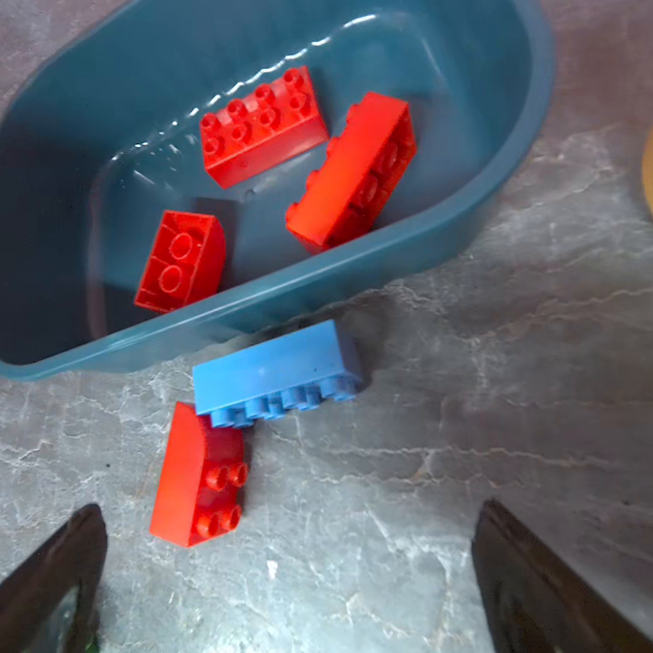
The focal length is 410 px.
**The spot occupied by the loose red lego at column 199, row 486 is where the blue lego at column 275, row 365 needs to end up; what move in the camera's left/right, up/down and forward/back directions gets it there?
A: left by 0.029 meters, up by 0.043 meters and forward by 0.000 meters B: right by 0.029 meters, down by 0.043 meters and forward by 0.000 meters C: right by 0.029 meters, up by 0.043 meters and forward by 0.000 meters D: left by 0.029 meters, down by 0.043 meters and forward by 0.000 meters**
D

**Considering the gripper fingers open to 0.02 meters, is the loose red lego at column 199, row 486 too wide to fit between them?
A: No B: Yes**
B

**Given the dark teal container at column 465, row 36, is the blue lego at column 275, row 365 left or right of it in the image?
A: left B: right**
A

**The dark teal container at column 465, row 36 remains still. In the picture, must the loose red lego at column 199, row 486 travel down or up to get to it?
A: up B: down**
A

